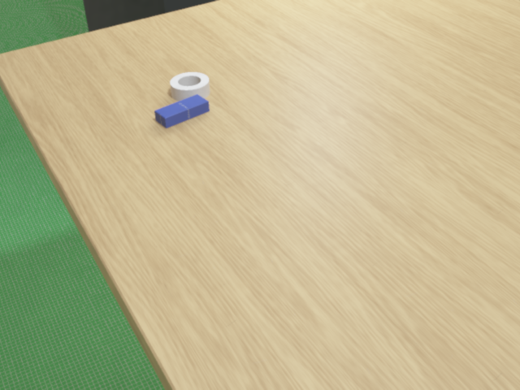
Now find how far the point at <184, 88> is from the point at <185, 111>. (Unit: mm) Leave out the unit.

53

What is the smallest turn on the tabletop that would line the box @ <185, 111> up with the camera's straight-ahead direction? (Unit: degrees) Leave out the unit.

53

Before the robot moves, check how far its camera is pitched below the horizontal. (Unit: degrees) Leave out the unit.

36

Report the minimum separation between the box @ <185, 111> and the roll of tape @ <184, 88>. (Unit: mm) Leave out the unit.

9

